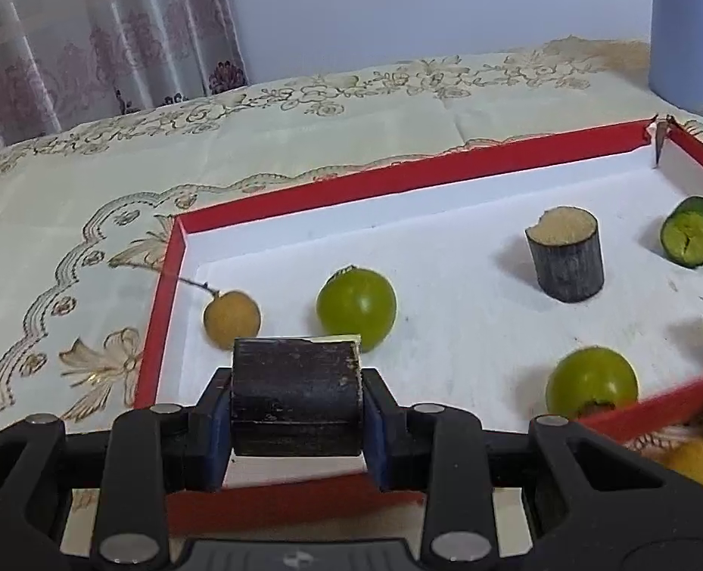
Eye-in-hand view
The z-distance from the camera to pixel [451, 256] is 301 mm.
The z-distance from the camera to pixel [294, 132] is 475 mm.
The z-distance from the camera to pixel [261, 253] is 327 mm.
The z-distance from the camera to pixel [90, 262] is 361 mm.
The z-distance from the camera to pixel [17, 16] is 772 mm.
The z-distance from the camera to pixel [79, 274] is 349 mm.
